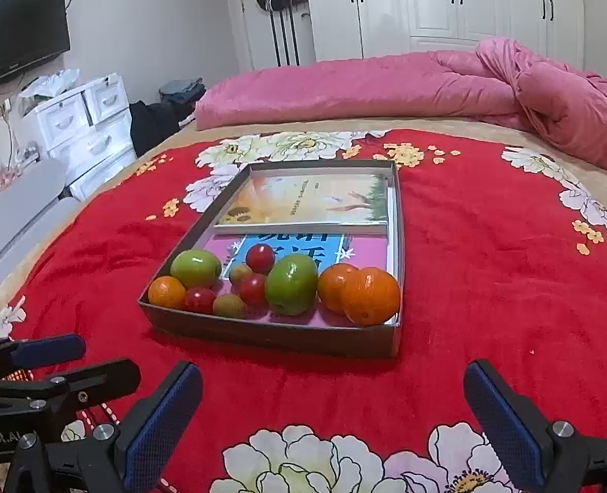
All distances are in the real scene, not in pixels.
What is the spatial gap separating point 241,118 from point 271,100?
0.097 meters

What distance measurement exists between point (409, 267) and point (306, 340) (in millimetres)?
125

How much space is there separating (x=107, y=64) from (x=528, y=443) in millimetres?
2336

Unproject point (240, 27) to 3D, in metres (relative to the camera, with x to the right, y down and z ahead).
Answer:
(-0.746, -2.387, 2.801)

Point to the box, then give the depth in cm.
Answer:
(277, 336), 22.3 cm

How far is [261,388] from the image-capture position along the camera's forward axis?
0.212 meters

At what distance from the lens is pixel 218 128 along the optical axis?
0.871 metres

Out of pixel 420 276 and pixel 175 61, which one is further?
pixel 175 61

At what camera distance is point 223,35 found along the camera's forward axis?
105.92 inches

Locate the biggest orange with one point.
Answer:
(371, 297)

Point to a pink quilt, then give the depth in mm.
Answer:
[442, 90], 668 mm

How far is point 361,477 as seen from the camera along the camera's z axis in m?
0.147

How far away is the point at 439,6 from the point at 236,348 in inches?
110.15

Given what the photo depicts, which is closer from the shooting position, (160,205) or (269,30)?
(160,205)

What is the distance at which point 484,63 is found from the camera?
78.9cm

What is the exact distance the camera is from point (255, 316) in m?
0.262

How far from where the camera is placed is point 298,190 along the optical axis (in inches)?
16.74

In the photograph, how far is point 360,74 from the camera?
78.7 cm

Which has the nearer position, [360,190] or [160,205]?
[360,190]

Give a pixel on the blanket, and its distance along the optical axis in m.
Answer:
[546, 297], 0.218 m

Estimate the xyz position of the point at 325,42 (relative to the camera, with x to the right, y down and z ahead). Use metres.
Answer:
(0.140, -1.745, 2.298)
